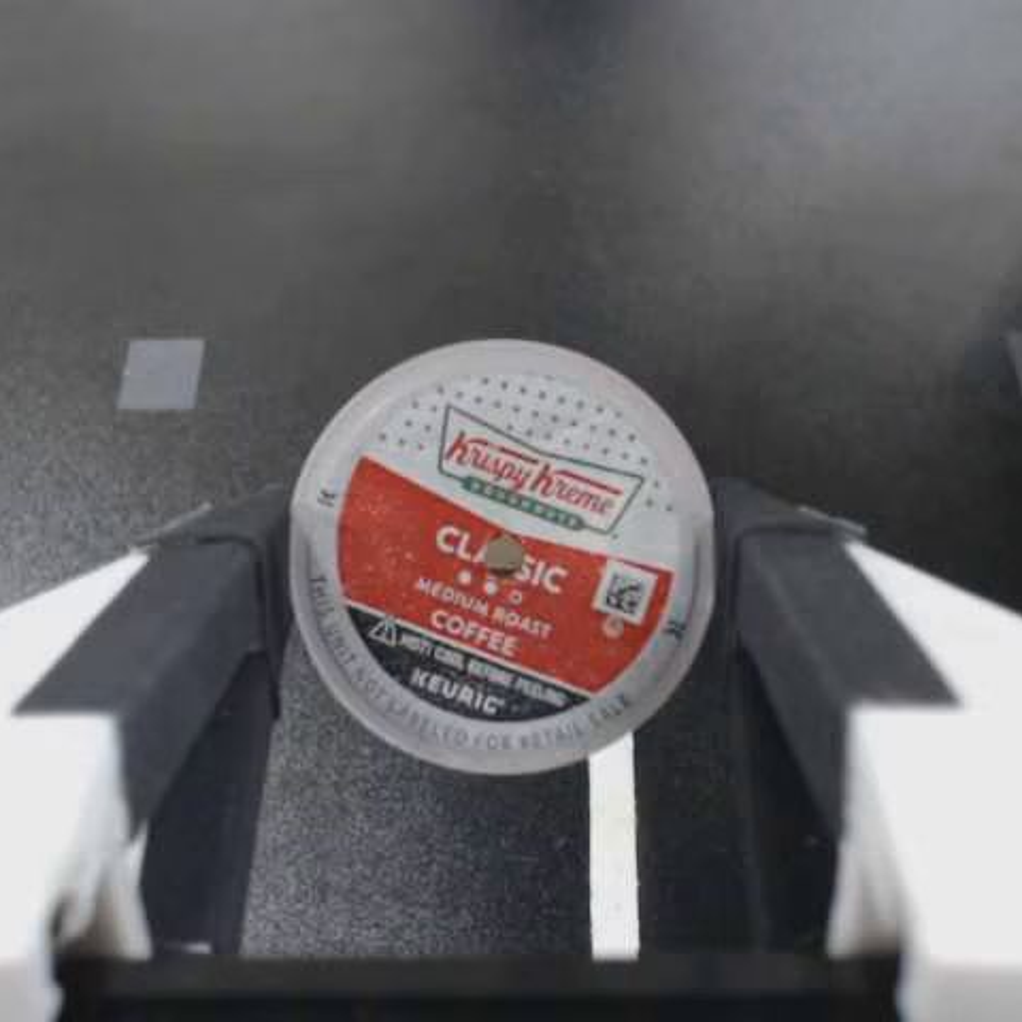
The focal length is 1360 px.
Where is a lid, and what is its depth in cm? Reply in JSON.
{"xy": [503, 537], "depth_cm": 12.0}
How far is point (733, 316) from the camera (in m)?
0.33
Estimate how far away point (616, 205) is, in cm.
35.3
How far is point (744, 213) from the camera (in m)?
0.35
